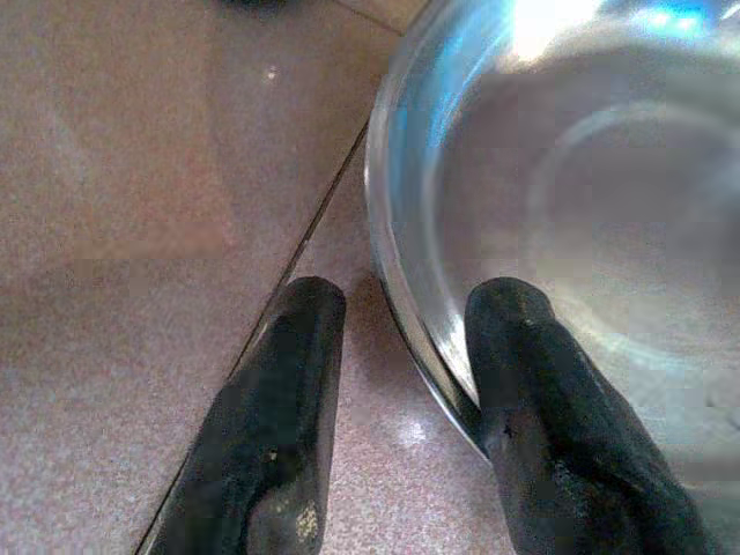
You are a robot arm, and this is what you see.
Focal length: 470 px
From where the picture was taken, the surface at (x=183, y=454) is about 3.8 inches away.
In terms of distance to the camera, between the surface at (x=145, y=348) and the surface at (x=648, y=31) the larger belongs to the surface at (x=648, y=31).
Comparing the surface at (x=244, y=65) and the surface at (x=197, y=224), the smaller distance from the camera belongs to the surface at (x=197, y=224).
